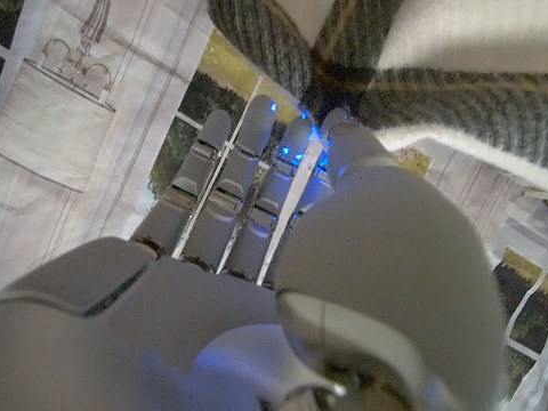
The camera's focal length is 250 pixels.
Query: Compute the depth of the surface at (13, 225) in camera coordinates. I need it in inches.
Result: 11.9 in.
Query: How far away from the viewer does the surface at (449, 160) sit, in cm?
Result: The camera is 38.7 cm from the surface at (449, 160).
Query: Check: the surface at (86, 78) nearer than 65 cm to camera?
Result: Yes.
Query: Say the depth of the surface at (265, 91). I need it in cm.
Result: 33.0 cm, roughly.
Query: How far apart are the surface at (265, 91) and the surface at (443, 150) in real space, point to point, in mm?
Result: 265 mm
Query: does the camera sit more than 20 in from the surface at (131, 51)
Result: No.
